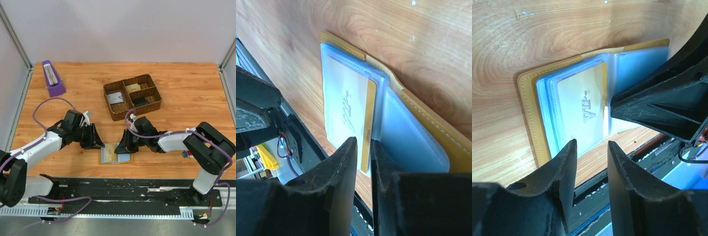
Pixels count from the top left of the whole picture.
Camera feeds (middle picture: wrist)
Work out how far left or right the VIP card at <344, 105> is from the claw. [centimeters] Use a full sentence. The lateral shift required before the jaws line up with the VIP card at <344, 105> is 1.5 centimeters left.
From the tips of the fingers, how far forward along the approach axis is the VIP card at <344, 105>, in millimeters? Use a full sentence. Depth-wise, along the approach, the VIP card at <344, 105> lies in front of the fingers by 32 millimeters.
